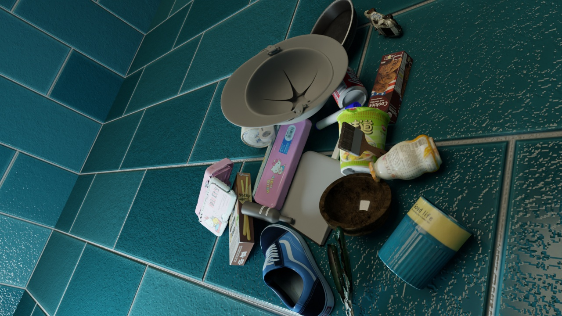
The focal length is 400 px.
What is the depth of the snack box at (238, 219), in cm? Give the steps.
Edges: (241, 172), (241, 265)
Actual size ≈ 21.3 cm
Size in pixels = 265 - 172 = 93 px
Depth = focal length * actual size / size in pixels = 400 * 21.3 / 93 = 91.6 cm
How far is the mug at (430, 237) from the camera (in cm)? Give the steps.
Edges: (447, 214), (397, 276)
Actual size ≈ 11.5 cm
Size in pixels = sqrt((447 - 397)^2 + (276 - 214)^2) = 80 px
Depth = focal length * actual size / size in pixels = 400 * 11.5 / 80 = 57.5 cm
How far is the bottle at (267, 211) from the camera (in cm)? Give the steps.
Edges: (241, 206), (294, 222)
Actual size ≈ 11.6 cm
Size in pixels = sqrt((294 - 241)^2 + (222 - 206)^2) = 55 px
Depth = focal length * actual size / size in pixels = 400 * 11.6 / 55 = 84.4 cm
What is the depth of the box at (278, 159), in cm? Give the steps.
Edges: (295, 122), (264, 206)
Actual size ≈ 20.1 cm
Size in pixels = sqrt((295 - 264)^2 + (206 - 122)^2) = 90 px
Depth = focal length * actual size / size in pixels = 400 * 20.1 / 90 = 89.3 cm
